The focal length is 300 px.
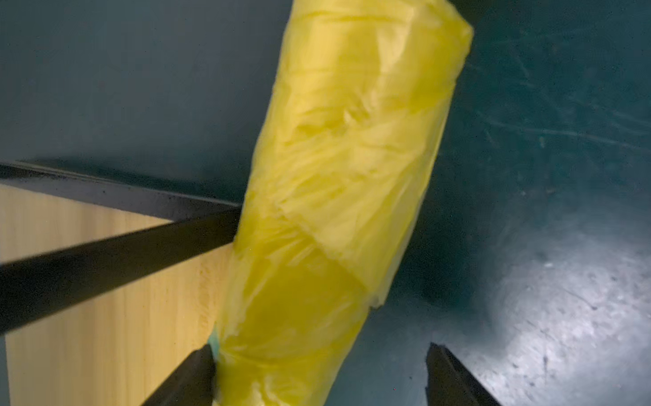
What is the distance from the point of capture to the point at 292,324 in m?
0.084

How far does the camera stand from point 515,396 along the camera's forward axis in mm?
114

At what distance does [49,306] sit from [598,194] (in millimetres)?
149

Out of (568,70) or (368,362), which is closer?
(568,70)

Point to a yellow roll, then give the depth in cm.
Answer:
(346, 145), 7.6 cm

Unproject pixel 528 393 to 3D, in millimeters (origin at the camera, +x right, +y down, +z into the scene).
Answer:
(73, 64, 113)

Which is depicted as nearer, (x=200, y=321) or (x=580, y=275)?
(x=580, y=275)

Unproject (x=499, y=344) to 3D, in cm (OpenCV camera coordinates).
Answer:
(6.3, 4.8, 11.4)

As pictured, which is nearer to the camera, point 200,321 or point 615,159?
point 615,159

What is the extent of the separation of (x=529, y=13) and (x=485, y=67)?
18mm

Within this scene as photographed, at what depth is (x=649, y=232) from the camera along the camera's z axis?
96 millimetres

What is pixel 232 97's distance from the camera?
0.135m

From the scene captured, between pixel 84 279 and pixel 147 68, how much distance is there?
0.124 metres

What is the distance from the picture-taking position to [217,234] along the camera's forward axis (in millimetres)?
100

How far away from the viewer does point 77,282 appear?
6.2 cm

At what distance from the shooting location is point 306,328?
0.084 m

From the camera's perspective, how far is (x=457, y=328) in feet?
0.386

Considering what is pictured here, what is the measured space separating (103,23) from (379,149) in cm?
17.5
